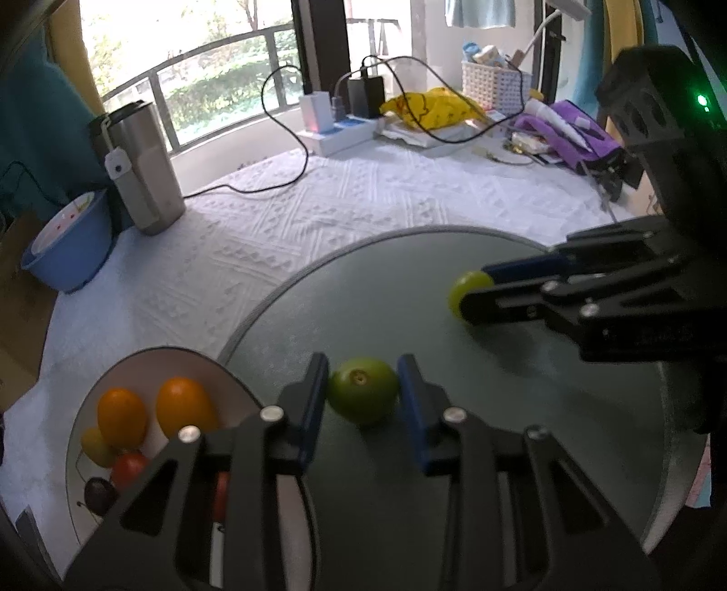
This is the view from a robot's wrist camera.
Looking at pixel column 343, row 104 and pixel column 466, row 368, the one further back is pixel column 343, row 104.
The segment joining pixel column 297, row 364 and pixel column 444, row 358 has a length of 8 centimeters.
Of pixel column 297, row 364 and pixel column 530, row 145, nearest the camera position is pixel column 297, row 364.
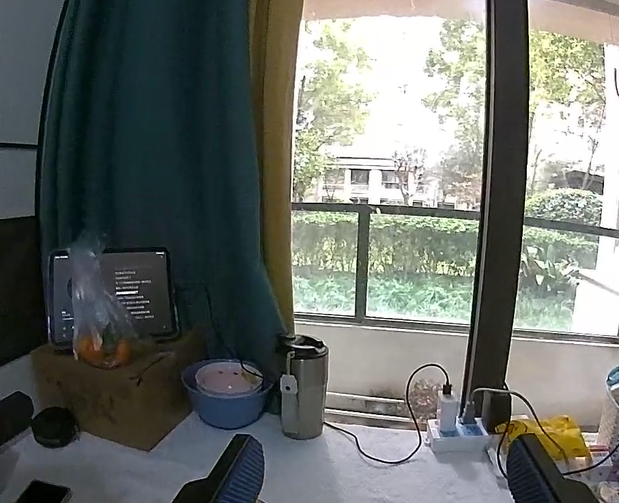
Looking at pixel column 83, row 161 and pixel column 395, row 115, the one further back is pixel column 395, row 115.
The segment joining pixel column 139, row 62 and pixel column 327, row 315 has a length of 171 centimeters.
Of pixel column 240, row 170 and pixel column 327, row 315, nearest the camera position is pixel column 240, row 170.
